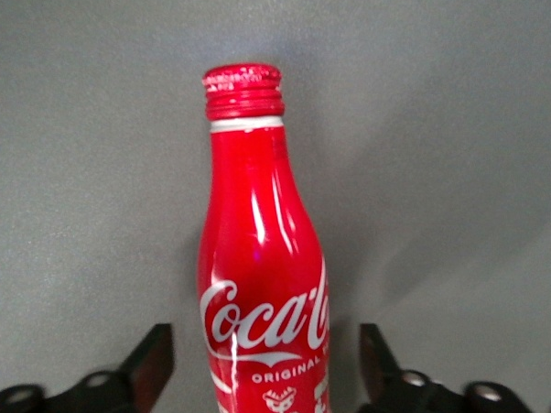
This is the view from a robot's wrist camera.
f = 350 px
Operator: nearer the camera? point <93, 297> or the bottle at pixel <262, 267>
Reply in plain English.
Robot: The bottle at pixel <262, 267> is closer to the camera.
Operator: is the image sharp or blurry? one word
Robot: Blurry
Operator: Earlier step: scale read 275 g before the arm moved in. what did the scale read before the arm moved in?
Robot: 275 g
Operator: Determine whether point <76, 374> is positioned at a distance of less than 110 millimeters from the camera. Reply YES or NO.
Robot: NO
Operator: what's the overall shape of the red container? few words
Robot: rounded body tapering to a narrow neck
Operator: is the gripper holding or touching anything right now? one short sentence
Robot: It doesn't appear to be gripping anything; the red bottle is between the open jaws.
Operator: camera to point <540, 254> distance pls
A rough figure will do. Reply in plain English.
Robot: About 173 millimeters.
